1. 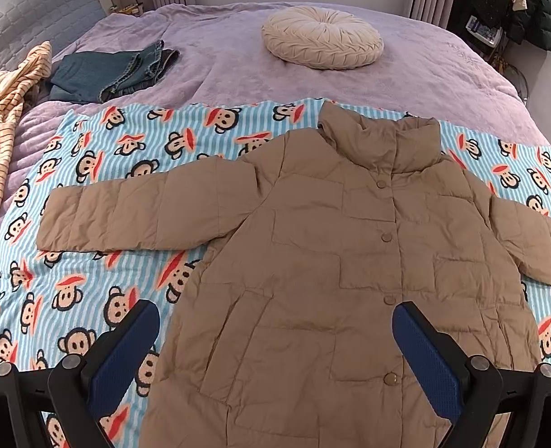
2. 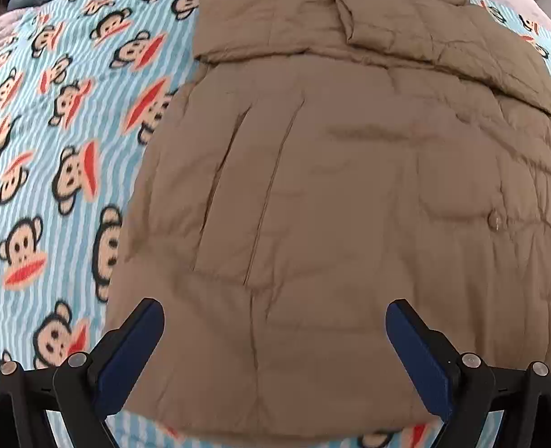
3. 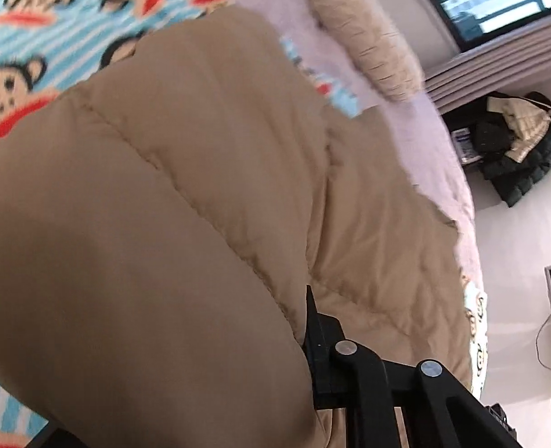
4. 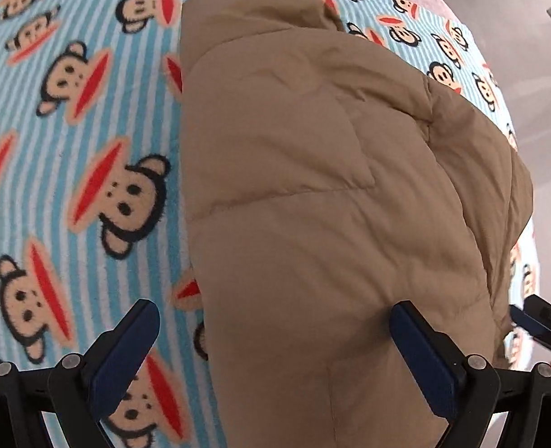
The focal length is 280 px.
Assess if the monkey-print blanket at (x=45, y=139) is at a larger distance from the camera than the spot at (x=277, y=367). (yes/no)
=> yes
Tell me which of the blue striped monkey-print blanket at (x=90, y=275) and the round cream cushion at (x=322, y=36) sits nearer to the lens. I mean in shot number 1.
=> the blue striped monkey-print blanket
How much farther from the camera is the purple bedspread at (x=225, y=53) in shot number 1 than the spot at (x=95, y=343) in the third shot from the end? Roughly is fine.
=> 58 cm
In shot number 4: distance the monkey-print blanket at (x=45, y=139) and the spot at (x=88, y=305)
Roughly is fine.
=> 13 cm
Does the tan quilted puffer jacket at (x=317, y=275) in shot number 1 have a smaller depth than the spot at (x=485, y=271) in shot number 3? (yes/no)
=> yes
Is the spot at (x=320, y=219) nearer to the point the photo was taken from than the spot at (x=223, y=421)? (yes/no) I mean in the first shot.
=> no
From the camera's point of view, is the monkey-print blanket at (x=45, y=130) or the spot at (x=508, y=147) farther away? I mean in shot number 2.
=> the monkey-print blanket at (x=45, y=130)
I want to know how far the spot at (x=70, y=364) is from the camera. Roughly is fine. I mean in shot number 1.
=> 6 cm
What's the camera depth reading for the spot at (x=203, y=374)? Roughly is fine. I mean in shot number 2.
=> 15 cm
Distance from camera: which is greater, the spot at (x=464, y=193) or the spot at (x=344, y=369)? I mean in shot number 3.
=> the spot at (x=464, y=193)
